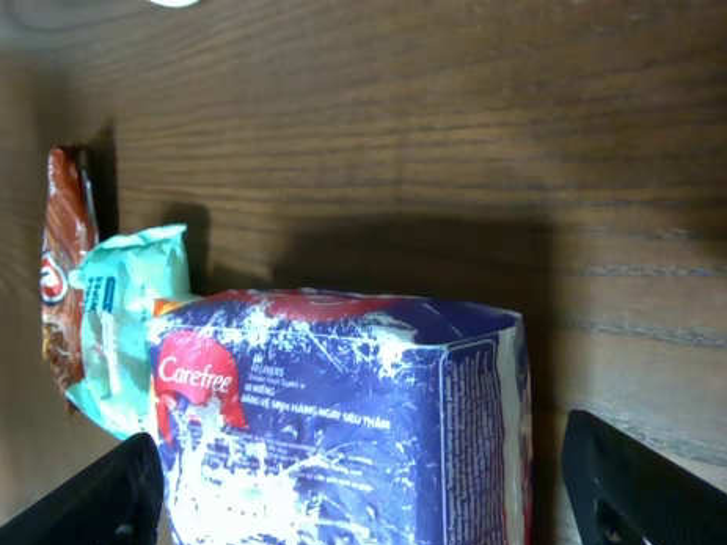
Query: Which direction, left or right, must x grow across the image so that the purple package located at <343, 431> gets a smaller x than the teal packet located at <129, 274>?
Result: Left
Query: If a depth cutoff kept only the closer of the purple package located at <343, 431> and the teal packet located at <129, 274>, would the purple package located at <343, 431> be cut out?
Result: No
Query: Because of the teal packet located at <129, 274>, which side of the frame is the safe lane, left or right?
Result: Right
Query: If this photo were flipped upside down, would the purple package located at <343, 431> appear above the teal packet located at <129, 274>?
Result: Yes
